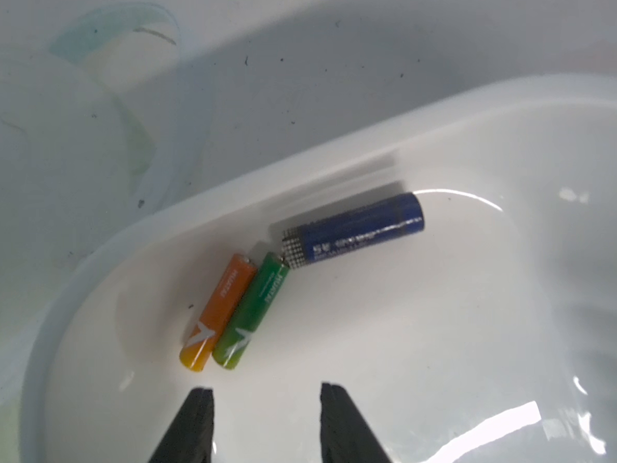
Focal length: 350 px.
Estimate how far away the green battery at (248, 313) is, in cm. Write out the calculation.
Actual size ≈ 4.2 cm
Endpoints: (221, 364), (280, 257)
Size in pixels = √((280 - 221)² + (364 - 257)²) = 122 px
Distance = focal length × actual size / size in pixels = 350 × 4.2 / 122 = 12.0 cm
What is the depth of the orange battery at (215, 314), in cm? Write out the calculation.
Actual size ≈ 4.3 cm
Endpoints: (188, 366), (247, 258)
Size in pixels = √((247 - 188)² + (366 - 258)²) = 123 px
Distance = focal length × actual size / size in pixels = 350 × 4.3 / 123 = 12.2 cm
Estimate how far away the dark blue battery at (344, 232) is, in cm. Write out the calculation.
Actual size ≈ 4.9 cm
Endpoints: (282, 251), (421, 209)
Size in pixels = √((421 - 282)² + (251 - 209)²) = 145 px
Distance = focal length × actual size / size in pixels = 350 × 4.9 / 145 = 11.8 cm
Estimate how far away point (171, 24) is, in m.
0.136
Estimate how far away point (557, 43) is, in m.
0.119
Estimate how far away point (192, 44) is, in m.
0.135
